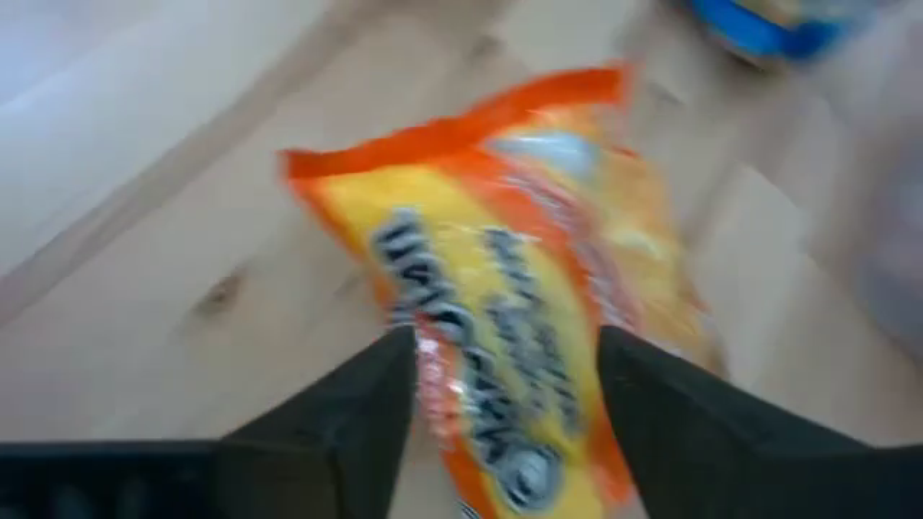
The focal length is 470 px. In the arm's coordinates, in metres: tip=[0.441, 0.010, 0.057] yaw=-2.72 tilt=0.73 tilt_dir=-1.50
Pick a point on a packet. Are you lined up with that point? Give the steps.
Packet: pixel (504, 317)
Where the gripper would land if lowered straight down: (500, 348)
Gap right in the image ≈ 0.001 m
Gap up in the image ≈ 0.008 m
Image right, in the arm's axes = (cos(yaw), sin(yaw)) = (cos(-2.72), sin(-2.72)) = (-0.912, -0.409)
Image up, in the arm's axes = (-sin(yaw), cos(yaw)) = (0.409, -0.912)
Move = gap right × image right + gap up × image up = 0.001 × (-0.912, -0.409) + 0.008 × (0.409, -0.912) = (0.002, -0.008) m
Goal = tip + move = (0.441, 0.010) + (0.002, -0.008) = (0.443, 0.002) m
Length of the move = √(0.002² + (-0.008)²) = 0.008 m
Lined up (within 0.02 m)? 0.008 < 0.02, so yes
